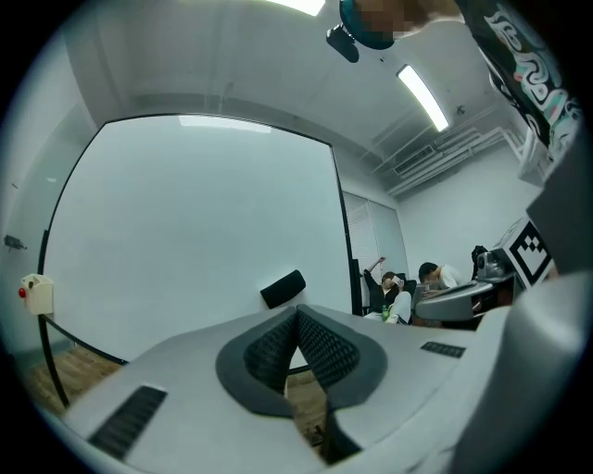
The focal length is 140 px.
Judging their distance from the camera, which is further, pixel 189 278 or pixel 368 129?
pixel 368 129

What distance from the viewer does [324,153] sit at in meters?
0.567

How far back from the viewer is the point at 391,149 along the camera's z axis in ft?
7.736

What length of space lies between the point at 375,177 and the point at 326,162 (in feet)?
10.297

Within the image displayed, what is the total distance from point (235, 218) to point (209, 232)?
0.250 feet

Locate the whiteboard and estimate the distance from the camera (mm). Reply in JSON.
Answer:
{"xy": [184, 231], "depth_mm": 290}

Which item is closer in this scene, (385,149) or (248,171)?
(248,171)

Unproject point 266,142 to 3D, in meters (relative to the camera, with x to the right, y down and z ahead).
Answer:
(-0.115, -0.356, 0.461)

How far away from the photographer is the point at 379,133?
2.062 m

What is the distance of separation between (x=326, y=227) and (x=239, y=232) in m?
0.269

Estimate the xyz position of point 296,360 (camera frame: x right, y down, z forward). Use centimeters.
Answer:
(-0.2, 33.1, 29.9)

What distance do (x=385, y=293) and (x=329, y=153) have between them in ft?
5.453

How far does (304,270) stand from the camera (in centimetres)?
38.1

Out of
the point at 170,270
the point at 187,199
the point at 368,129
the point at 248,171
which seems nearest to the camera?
the point at 170,270

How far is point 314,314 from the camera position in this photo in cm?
8.9

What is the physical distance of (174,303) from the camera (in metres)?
0.240

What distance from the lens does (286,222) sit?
1.317 feet

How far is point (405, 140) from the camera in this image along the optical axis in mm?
2070
